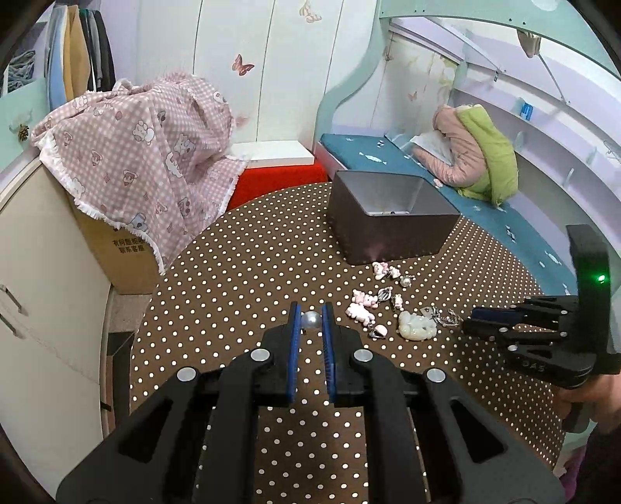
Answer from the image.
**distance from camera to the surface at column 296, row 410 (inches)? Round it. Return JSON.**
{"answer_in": 6}

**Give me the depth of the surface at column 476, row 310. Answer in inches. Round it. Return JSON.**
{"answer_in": 8}

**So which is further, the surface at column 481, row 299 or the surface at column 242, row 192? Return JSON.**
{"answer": "surface at column 242, row 192"}

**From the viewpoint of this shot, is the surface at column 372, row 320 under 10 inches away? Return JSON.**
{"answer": true}

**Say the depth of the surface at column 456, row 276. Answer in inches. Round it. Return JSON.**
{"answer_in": 10}

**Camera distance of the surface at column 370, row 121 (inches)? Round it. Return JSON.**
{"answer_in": 58}

